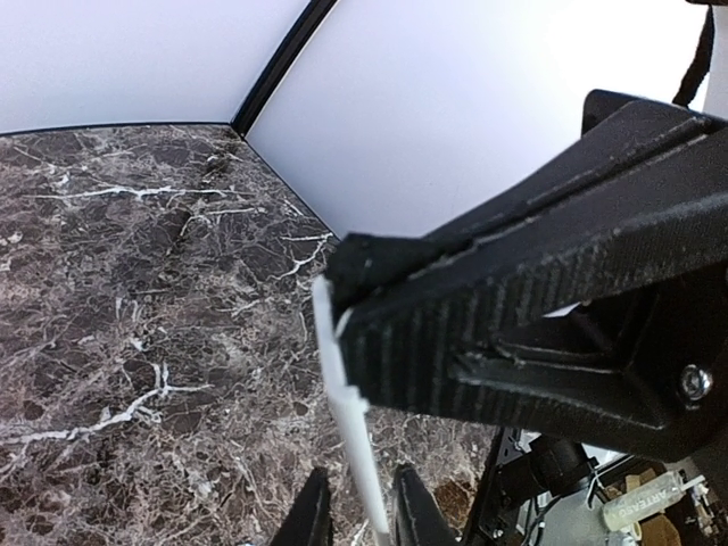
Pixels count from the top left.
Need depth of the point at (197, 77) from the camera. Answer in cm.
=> Estimated at 56.3 centimeters.
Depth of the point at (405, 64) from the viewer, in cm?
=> Maybe 58.4 centimeters.
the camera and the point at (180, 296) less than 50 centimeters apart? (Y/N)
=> Y
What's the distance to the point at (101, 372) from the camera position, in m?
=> Approximately 0.264 meters.
